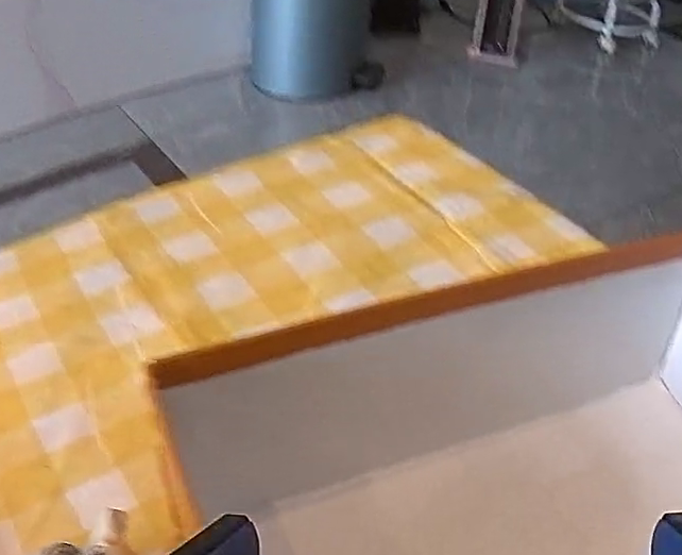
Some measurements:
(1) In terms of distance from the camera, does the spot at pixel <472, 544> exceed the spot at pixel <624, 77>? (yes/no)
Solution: no
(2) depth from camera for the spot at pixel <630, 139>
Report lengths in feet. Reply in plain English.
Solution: From where the picture was taken, the spot at pixel <630, 139> is about 5.1 feet away.
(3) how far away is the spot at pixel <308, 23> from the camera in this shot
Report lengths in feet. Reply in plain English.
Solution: From where the picture was taken, the spot at pixel <308, 23> is about 4.9 feet away.
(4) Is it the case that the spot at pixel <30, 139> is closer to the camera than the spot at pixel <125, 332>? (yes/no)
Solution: no
